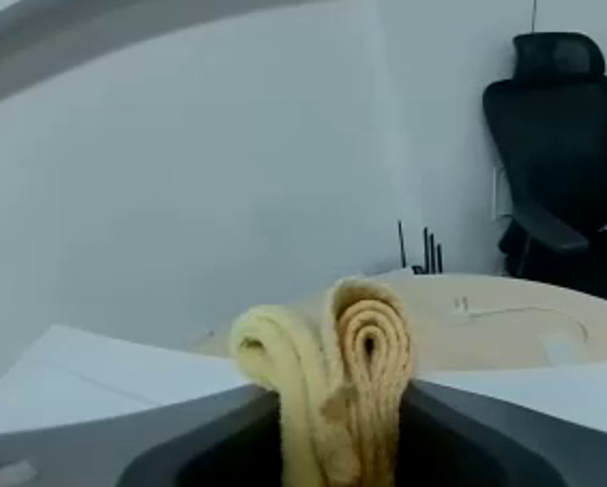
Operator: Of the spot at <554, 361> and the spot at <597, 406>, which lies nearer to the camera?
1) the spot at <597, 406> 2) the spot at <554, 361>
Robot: 1
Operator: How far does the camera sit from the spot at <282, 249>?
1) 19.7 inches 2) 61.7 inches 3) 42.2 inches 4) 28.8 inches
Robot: 3
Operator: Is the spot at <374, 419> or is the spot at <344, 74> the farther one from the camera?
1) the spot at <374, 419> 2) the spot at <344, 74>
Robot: 2
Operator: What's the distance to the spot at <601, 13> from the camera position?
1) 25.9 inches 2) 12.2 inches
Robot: 1
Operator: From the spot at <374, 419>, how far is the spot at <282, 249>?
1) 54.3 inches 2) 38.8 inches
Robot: 2
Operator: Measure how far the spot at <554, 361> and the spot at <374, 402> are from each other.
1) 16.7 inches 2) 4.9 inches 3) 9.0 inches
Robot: 1
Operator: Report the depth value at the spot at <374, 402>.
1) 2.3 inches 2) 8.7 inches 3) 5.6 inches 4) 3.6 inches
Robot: 4
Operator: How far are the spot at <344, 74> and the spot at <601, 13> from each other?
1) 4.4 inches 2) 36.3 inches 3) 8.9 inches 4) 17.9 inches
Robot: 2
